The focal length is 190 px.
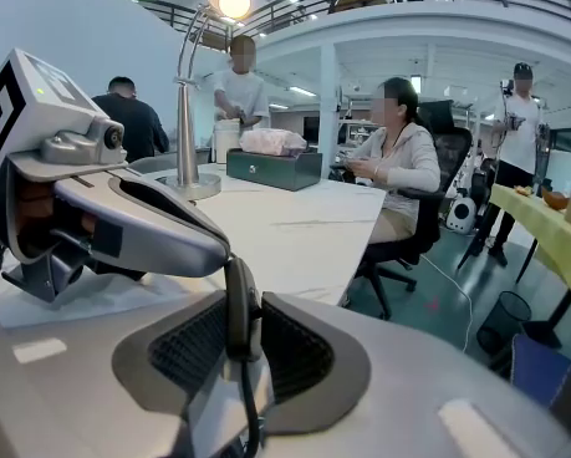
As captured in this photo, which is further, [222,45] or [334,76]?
[222,45]

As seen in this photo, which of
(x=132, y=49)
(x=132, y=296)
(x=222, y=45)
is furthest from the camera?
(x=222, y=45)

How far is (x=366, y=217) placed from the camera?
0.316 metres

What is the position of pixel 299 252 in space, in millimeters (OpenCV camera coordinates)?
(16, 26, 217)

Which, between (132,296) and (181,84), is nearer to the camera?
(132,296)

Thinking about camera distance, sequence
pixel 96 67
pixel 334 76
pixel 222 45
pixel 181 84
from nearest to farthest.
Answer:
1. pixel 181 84
2. pixel 96 67
3. pixel 334 76
4. pixel 222 45

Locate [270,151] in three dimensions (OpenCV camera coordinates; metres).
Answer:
(-0.033, -0.193, 0.440)

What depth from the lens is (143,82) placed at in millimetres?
1195

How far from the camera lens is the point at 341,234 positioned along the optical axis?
258 mm

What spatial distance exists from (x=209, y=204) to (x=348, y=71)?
4643 millimetres

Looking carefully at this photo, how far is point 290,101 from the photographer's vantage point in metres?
4.909

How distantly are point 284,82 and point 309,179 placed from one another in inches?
205.86

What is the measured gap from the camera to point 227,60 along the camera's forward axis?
3.046 meters

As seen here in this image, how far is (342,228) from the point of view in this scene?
27.6cm

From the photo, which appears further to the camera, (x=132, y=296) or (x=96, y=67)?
(x=96, y=67)

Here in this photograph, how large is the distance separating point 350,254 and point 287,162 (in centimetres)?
26.2

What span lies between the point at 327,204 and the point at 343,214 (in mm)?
50

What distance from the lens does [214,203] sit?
0.329 metres

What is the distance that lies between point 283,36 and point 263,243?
12.380ft

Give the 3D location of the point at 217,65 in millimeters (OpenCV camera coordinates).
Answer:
(-1371, -3581, 2993)

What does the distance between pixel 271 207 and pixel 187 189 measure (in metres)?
0.172

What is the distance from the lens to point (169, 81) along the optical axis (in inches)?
55.53

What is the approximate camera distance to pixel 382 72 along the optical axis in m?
3.053
